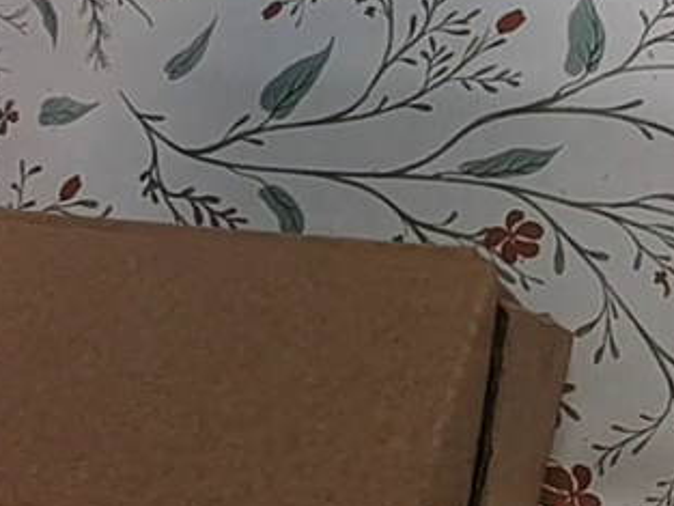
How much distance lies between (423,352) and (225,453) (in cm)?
2.7

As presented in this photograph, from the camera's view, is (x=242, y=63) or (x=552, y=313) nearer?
(x=552, y=313)

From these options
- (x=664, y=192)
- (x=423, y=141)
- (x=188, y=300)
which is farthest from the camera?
(x=423, y=141)

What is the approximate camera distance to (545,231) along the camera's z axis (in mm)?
200

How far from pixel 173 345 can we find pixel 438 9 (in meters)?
0.162

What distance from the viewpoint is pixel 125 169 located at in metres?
0.257

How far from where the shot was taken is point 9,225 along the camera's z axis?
12.9 centimetres

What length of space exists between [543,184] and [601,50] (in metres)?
0.044

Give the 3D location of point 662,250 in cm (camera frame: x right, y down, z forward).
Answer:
(8.8, 0.1, 18.7)

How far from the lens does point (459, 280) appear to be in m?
0.101

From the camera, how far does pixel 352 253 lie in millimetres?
109

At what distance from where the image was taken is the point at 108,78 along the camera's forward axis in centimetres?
26.7

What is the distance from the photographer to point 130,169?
0.256 metres

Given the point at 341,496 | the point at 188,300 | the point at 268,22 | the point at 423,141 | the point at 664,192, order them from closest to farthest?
the point at 341,496 < the point at 188,300 < the point at 664,192 < the point at 423,141 < the point at 268,22

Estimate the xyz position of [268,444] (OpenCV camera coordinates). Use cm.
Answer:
(-0.8, 2.2, 8.3)

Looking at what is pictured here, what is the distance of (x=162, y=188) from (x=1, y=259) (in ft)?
0.429

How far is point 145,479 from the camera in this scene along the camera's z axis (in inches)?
3.15

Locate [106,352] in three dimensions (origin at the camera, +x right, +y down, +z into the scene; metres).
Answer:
(-0.032, 0.014, 0.098)

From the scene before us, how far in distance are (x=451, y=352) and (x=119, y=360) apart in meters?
0.044

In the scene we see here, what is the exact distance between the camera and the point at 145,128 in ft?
0.840

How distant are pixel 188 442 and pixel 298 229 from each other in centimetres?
14.7

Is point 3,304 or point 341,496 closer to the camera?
point 341,496
